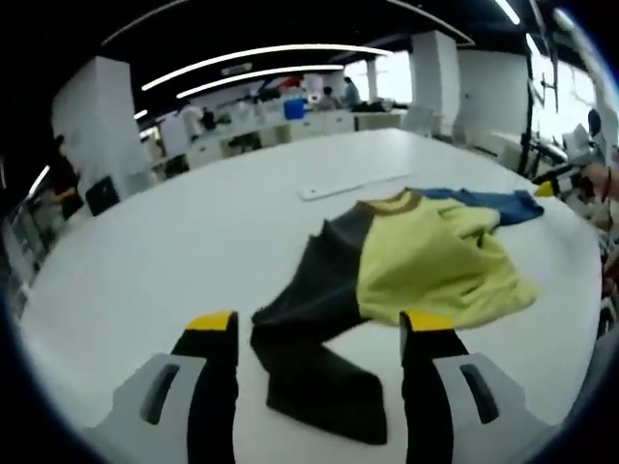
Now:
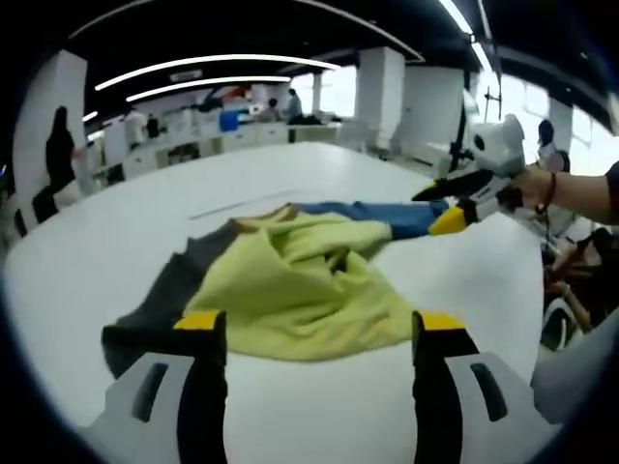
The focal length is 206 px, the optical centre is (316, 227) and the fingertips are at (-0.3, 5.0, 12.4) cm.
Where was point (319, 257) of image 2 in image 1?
[470, 236]
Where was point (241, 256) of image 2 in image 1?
[414, 234]
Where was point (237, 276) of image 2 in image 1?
[419, 253]
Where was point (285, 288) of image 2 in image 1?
[453, 263]
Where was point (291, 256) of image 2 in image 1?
[455, 234]
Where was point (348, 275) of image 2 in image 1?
[489, 252]
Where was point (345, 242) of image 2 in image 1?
[483, 223]
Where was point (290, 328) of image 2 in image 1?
[458, 298]
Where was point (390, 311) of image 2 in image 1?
[517, 282]
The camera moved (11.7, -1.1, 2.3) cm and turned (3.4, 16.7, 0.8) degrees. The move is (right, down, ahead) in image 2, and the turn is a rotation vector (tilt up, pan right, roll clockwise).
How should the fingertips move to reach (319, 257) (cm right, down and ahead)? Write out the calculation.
Match in image 1: (470, 236)
Lens distortion: too large to triangulate
Depth by eye ≈ 21.2 cm
Right of the camera = (x - centre x) · depth / focal length = (319 - 316) · 21.2 / 206 = 0.3 cm
Down from the camera = (y - centre y) · depth / focal length = (257 - 227) · 21.2 / 206 = 3.1 cm
From the fingertips = (right, down, depth) - fingertips = (0.3, 3.1, 21.2) - (-0.3, 5.0, 12.4) = (0.6, -1.9, 8.8) cm
Between the fingers? no
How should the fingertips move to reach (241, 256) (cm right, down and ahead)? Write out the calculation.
Match in image 1: (414, 234)
Lens distortion: too large to triangulate
Depth by eye ≈ 18.7 cm
Right of the camera ≈ -7.3 cm
Down from the camera ≈ 2.8 cm
From the fingertips = (right, down, depth) - fingertips = (-7.3, 2.8, 18.7) - (-0.3, 5.0, 12.4) = (-7.0, -2.2, 6.3) cm
Between the fingers? no
